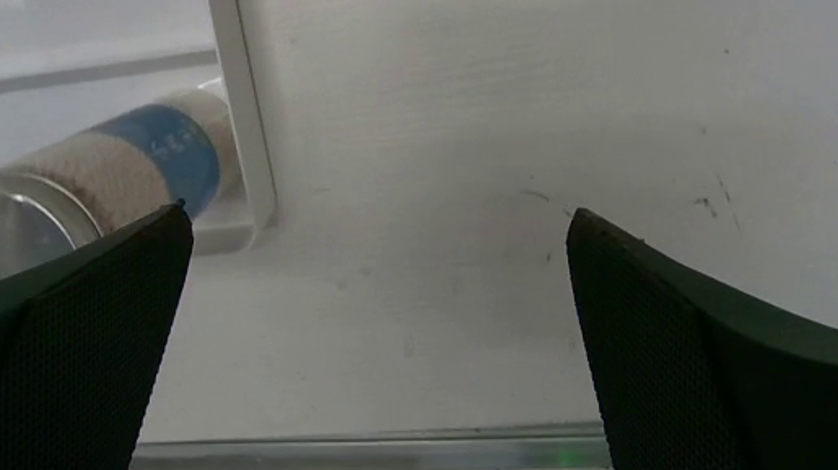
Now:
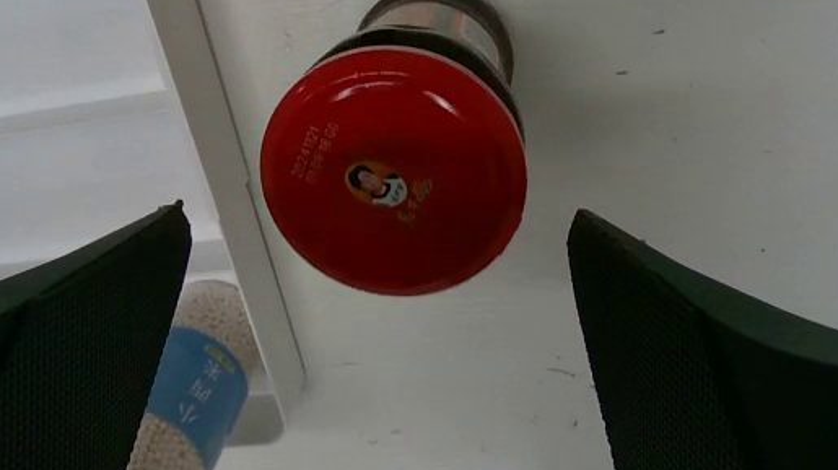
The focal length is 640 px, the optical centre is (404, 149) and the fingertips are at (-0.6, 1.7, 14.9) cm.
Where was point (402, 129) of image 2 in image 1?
out of view
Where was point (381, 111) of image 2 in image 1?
out of view
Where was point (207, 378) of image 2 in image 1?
[180, 137]
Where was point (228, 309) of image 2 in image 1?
[207, 107]
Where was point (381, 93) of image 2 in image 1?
out of view
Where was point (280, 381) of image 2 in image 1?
[255, 195]
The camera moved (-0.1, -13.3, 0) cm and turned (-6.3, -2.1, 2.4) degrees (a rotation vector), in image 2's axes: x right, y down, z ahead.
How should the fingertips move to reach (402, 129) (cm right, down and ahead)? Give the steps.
In image 1: out of view, so can't triangulate
Depth ≈ 14.9 cm
Right of the camera = (x − centre x) × depth ÷ focal length = (402 − 404) × 14.9 ÷ 640 = 0.0 cm
Down from the camera = (y − centre y) × depth ÷ focal length = (129 − 149) × 14.9 ÷ 640 = -0.5 cm
Offset = (right, down, depth) − fingertips = (0.0, -0.5, 14.9) − (-0.6, 1.7, 14.9) = (0.6, -2.2, 0.0) cm
Between the fingers? no
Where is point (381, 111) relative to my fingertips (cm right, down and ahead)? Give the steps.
In image 1: out of view, so can't triangulate
Depth ≈ 14.8 cm
Right of the camera = (x − centre x) × depth ÷ focal length = (381 − 404) × 14.8 ÷ 640 = -0.5 cm
Down from the camera = (y − centre y) × depth ÷ focal length = (111 − 149) × 14.8 ÷ 640 = -0.9 cm
Offset = (right, down, depth) − fingertips = (-0.5, -0.9, 14.8) − (-0.6, 1.7, 14.9) = (0.1, -2.6, -0.1) cm
Between the fingers? no
